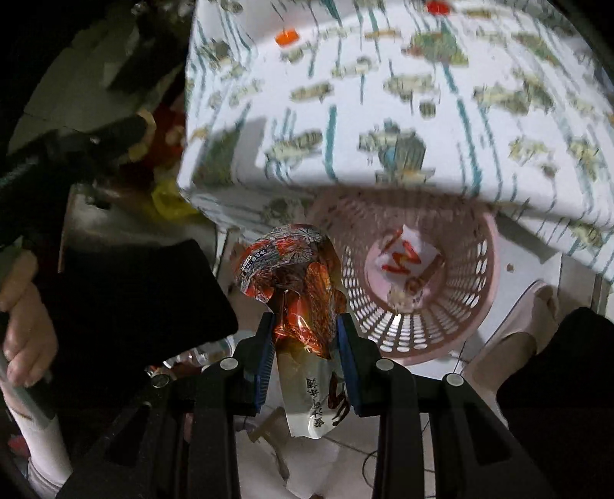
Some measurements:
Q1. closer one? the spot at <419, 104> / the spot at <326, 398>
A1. spot at <326, 398>

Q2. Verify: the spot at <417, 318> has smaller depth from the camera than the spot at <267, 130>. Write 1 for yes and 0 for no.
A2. 0

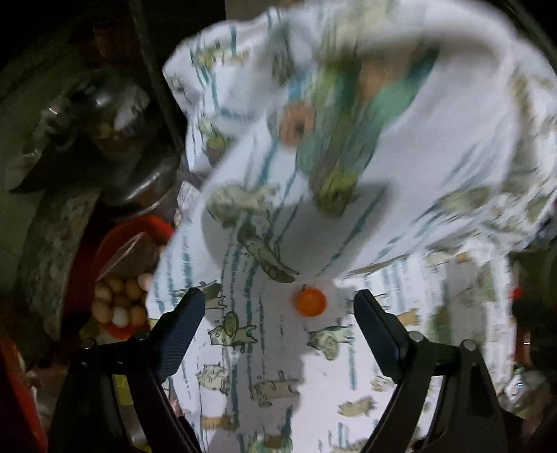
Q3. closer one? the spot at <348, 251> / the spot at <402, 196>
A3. spot at <402, 196>

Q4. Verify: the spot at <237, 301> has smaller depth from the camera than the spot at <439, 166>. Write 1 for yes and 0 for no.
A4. 0

